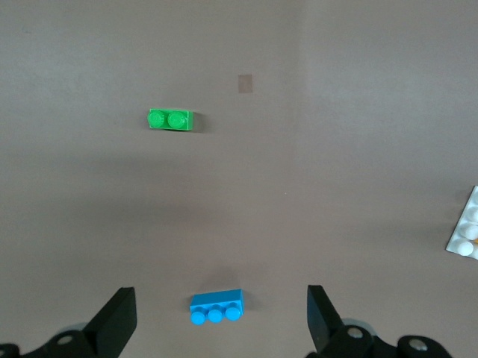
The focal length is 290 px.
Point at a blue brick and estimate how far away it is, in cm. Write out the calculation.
Pixel: (216, 306)
Endpoints: (190, 310), (243, 304)
Apparent size = √((243 - 190)² + (310 - 304)²) = 53 px
Physical size ≈ 9.8 cm
Distance from the camera = focal length · physical size / apparent size = 290 · 9.8 / 53 = 53.6 cm
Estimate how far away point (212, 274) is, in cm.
55.3
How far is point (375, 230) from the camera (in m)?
0.528
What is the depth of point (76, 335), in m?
0.106
